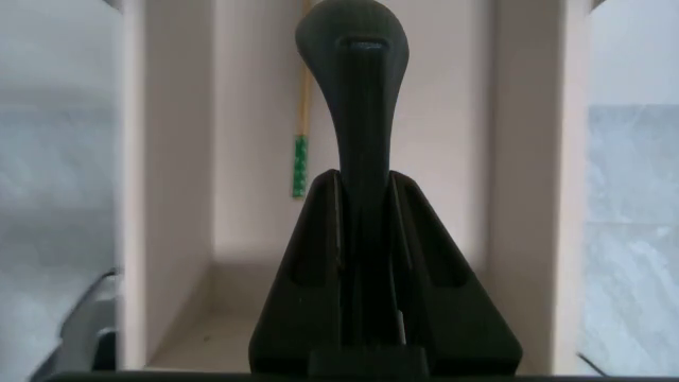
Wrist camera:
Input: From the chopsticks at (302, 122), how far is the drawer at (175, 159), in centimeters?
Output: 14.6 cm.
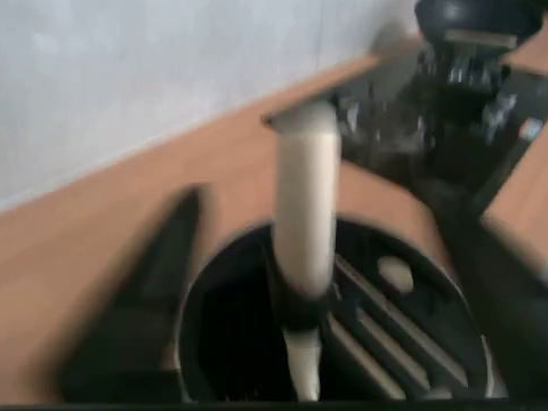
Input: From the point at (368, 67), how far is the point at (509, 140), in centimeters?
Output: 33.8 cm.
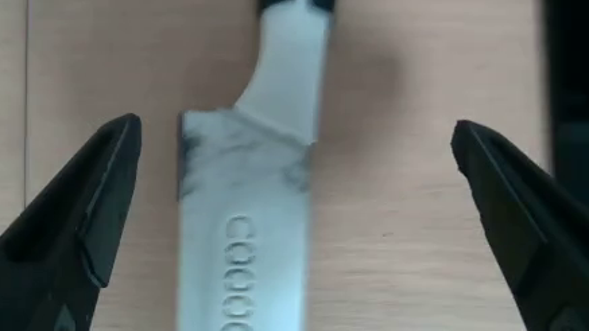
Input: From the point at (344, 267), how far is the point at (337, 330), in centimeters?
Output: 2.3 cm.
